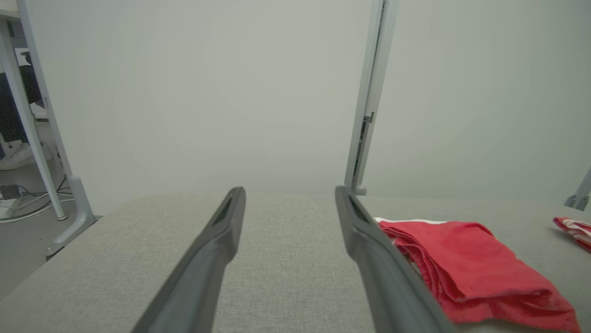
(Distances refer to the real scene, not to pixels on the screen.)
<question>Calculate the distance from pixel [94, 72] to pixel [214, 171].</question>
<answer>About 45.5 cm</answer>
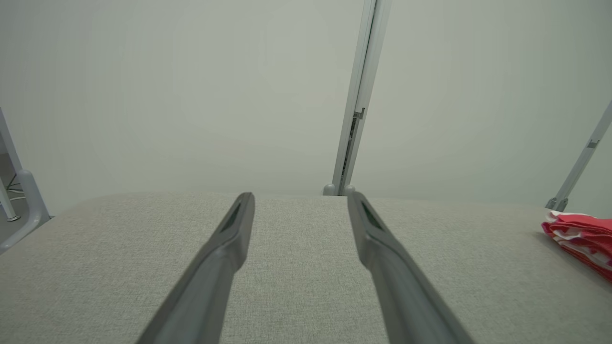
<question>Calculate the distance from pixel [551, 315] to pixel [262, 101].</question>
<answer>About 70.5 cm</answer>
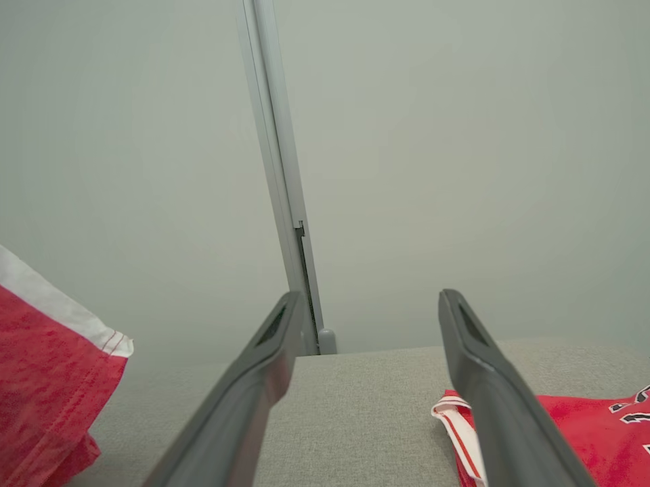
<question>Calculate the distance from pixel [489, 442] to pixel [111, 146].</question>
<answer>About 87.6 cm</answer>
